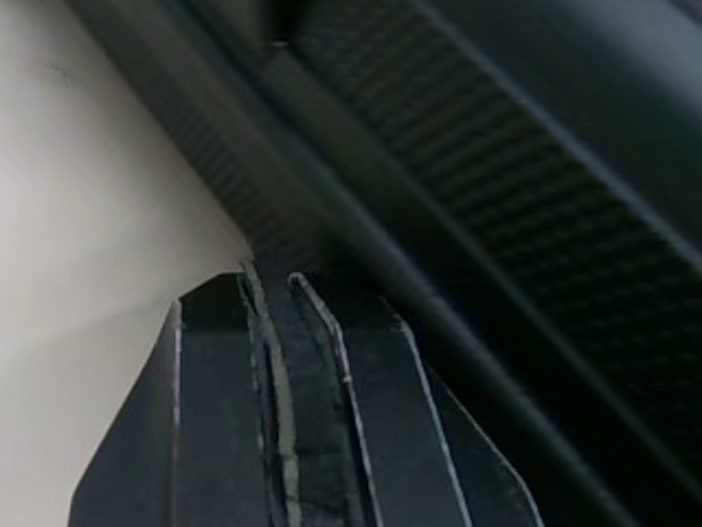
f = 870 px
> How far is the spot at column 297, row 418 from where the picture was taken (cm)?
6.3 cm.
> Of the spot at column 700, row 196 and the spot at column 301, row 203, which is a longer way from the camera?
The spot at column 301, row 203.
> What's the distance between the spot at column 297, row 418 and the spot at column 426, row 488 (cm)?
1.1 cm.
> Please tell me the depth of the spot at column 336, row 440 as seen from the camera. Answer in cm.
6.3 cm.
> I'd like the distance from the camera to the spot at column 428, row 150. Answer in cm.
8.0 cm.
> How much distance separates the camera from the spot at column 25, row 55 (cm)?
13.1 cm.
> Depth reading at the spot at column 426, row 488 (cm)?
6.0 cm.
